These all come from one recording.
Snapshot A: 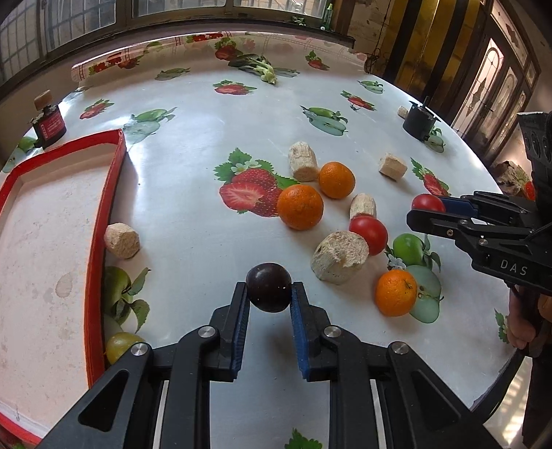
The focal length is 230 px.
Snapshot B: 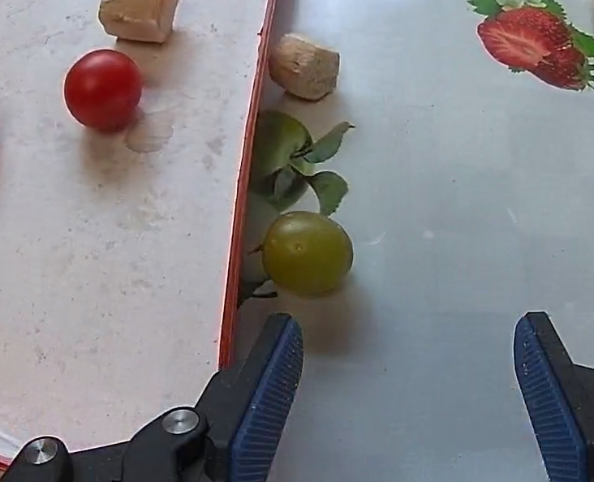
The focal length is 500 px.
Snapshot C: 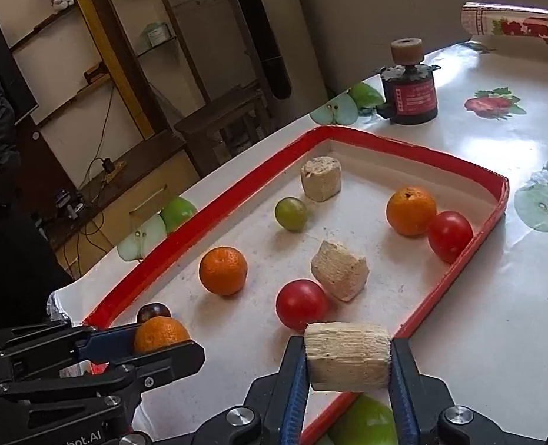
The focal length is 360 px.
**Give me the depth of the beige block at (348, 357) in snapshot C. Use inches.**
Approximately 4.0 inches.

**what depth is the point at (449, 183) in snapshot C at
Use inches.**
Approximately 10.1 inches.

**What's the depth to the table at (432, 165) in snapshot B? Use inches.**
Approximately 7.2 inches.

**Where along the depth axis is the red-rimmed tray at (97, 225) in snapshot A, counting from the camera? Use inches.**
Approximately 4.7 inches.

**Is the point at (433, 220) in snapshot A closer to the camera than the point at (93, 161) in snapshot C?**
Yes.

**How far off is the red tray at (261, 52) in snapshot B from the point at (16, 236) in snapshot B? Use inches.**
Approximately 4.7 inches.

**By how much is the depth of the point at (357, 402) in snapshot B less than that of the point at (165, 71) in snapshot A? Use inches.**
9.9 inches.

